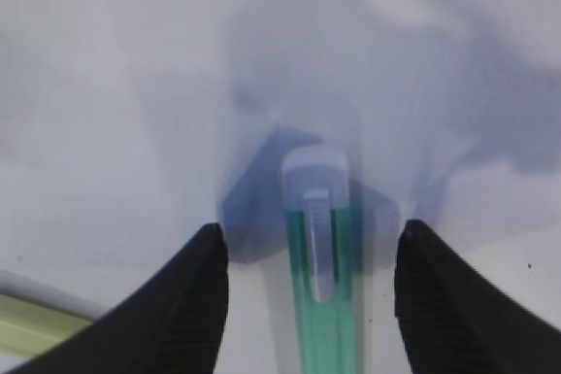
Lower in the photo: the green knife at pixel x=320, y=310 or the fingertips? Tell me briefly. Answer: The green knife at pixel x=320, y=310 is lower in the photo.
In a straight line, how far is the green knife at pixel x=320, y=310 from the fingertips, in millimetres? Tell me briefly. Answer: Measured from the fingertips, the green knife at pixel x=320, y=310 is 18 mm away.
